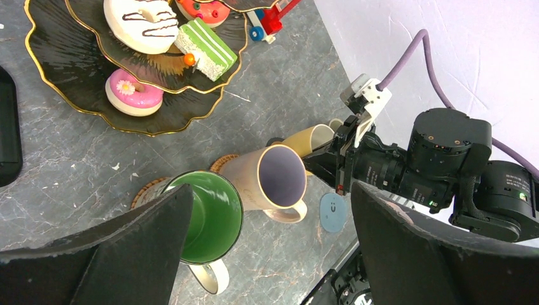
The green cake lies to the gripper's left.
The green-lined mug sits 21.6 centimeters from the gripper's fingertips.
The woven coaster at column 218, row 164 lies ahead of the gripper tips, along the gripper axis, by 18.7 centimeters.
